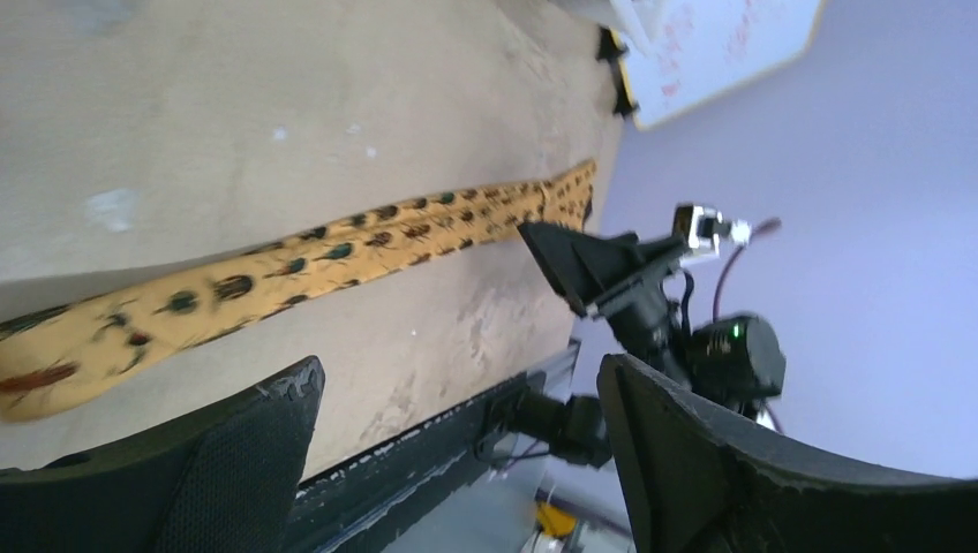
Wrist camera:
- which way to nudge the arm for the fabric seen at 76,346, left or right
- left
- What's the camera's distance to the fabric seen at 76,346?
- roughly 17.6 cm
